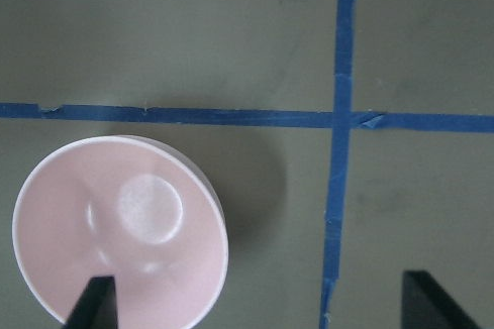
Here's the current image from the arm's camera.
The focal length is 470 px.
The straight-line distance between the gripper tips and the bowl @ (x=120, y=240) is 15.8 centimeters.
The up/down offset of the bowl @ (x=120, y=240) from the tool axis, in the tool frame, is 3.6 centimeters down.
